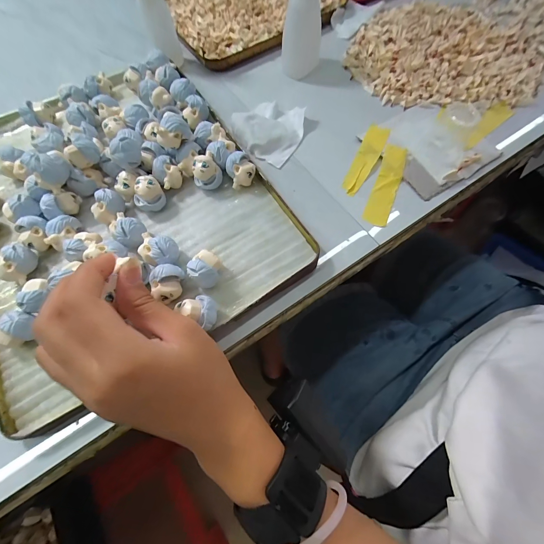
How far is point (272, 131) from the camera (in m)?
0.264
